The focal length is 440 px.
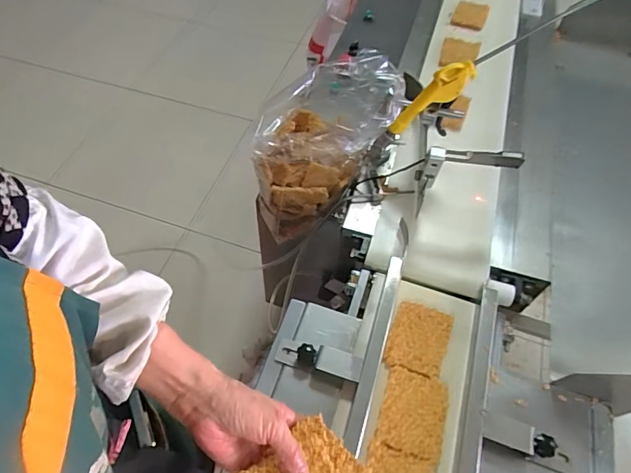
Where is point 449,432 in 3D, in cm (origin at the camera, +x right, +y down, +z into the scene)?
(14.3, 21.2, 48.8)

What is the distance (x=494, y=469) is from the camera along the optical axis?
488mm

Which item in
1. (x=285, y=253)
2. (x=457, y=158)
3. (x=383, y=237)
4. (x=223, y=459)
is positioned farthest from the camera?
(x=285, y=253)

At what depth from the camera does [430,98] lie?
0.61 m

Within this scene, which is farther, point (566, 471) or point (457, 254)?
point (457, 254)

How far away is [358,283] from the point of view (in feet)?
2.00

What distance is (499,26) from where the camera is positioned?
939 mm

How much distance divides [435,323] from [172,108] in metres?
1.88

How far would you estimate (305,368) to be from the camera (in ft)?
1.75

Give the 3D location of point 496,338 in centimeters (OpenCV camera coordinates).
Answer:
(21.8, 12.4, 55.5)

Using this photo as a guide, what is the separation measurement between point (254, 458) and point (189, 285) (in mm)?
1152

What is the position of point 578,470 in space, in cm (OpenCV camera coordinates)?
(27.7, 24.8, 48.9)

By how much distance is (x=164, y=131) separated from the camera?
2.10 meters

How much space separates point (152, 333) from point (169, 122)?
1.95 metres

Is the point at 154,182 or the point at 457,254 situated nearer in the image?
the point at 457,254

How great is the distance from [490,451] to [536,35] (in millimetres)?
730

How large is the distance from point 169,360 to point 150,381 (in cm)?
2.4

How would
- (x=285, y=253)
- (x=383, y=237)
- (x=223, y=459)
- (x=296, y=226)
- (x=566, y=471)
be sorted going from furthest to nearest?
(x=285, y=253) → (x=296, y=226) → (x=383, y=237) → (x=566, y=471) → (x=223, y=459)

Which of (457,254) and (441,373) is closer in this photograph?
(441,373)

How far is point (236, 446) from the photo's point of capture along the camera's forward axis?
0.39 m

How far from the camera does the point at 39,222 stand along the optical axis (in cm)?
32.5

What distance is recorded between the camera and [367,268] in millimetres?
632

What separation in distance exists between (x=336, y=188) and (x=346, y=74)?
182 mm
